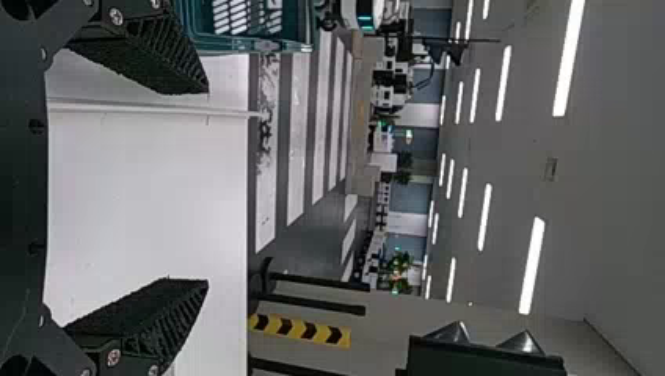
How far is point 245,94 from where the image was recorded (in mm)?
642

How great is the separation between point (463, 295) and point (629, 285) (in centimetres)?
519.1

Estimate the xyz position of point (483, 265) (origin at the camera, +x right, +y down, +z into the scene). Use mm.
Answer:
(2653, 1393, 5945)

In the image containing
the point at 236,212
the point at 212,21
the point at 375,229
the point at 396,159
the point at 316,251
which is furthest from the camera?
the point at 375,229

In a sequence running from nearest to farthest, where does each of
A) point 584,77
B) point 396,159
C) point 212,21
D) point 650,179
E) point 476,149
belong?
point 212,21, point 650,179, point 584,77, point 476,149, point 396,159

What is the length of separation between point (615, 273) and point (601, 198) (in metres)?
0.623

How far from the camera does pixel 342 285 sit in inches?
111.58

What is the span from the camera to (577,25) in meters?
3.427

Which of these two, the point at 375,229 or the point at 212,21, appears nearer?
the point at 212,21

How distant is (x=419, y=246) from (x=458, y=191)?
3.988 meters

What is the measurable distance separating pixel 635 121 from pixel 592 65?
0.942m

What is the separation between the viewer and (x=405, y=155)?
487.63 inches

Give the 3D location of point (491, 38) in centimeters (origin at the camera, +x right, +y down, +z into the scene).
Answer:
(330.4, -308.4, 701.6)

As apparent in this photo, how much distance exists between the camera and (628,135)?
2.541m

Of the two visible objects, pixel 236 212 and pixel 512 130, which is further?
pixel 512 130

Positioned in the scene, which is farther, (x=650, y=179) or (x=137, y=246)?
(x=650, y=179)

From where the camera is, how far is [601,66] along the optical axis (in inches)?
116.93

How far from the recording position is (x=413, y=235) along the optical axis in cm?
1249.8

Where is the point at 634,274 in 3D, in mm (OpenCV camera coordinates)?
(2086, 614, 2331)

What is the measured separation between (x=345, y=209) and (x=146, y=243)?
6818 mm

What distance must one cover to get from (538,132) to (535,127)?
0.385 feet

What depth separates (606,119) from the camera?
111.10 inches

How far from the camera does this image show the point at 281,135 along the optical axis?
299.5 centimetres
